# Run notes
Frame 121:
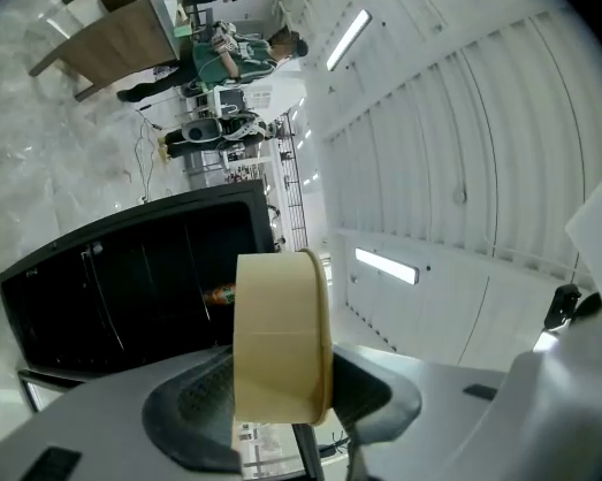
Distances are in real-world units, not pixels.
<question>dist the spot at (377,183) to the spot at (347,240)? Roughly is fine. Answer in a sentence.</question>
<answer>As the crow flies, the spot at (377,183) to the spot at (347,240) is 130 cm.</answer>
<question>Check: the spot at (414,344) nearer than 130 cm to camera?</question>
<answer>no</answer>
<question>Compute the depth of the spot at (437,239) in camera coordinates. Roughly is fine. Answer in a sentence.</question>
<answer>The distance from the camera to the spot at (437,239) is 162 cm.</answer>
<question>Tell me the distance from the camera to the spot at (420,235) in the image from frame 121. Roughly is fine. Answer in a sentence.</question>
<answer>In camera coordinates, the spot at (420,235) in the image from frame 121 has a depth of 183 cm.</answer>
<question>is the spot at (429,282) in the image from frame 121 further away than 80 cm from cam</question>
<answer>yes</answer>
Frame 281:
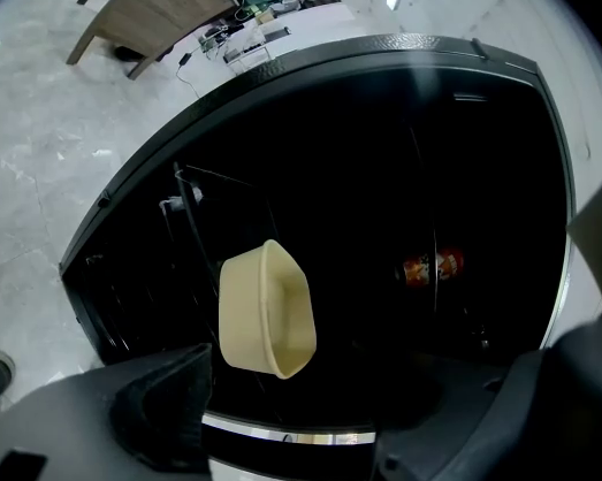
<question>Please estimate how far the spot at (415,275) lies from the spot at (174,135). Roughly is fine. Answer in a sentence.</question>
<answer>In the real scene, the spot at (415,275) and the spot at (174,135) are separated by 37 cm, point to point.</answer>
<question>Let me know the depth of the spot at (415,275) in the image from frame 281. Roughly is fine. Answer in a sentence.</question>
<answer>Measured from the camera, the spot at (415,275) in the image from frame 281 is 27 cm away.</answer>
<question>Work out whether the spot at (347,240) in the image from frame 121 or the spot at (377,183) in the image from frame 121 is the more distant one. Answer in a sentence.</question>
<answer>Of the spot at (347,240) in the image from frame 121 and the spot at (377,183) in the image from frame 121, the one farther from the camera is the spot at (347,240) in the image from frame 121.</answer>
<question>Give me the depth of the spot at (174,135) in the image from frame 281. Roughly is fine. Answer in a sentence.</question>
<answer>The estimated depth of the spot at (174,135) in the image from frame 281 from the camera is 12 cm.</answer>
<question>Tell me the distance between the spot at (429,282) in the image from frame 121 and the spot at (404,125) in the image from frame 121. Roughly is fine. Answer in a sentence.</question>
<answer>A straight line from the spot at (429,282) in the image from frame 121 to the spot at (404,125) in the image from frame 121 would be 179 cm long.</answer>
